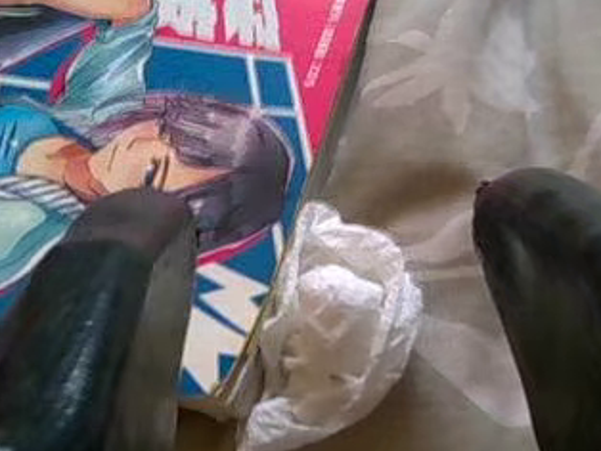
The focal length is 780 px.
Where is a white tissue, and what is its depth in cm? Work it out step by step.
Position in the image: (339, 331)
Opposite edges: (301, 446), (371, 230)
Span in pixels = √((371 − 301)² + (446 − 230)²) = 227 px
True span ≈ 5.0 cm
Distance from the camera = focal length × true span ÷ span in pixels = 780 × 5.0 ÷ 227 = 17.2 cm
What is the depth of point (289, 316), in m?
0.162
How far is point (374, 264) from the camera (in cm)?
17.1
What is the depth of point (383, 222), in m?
0.182
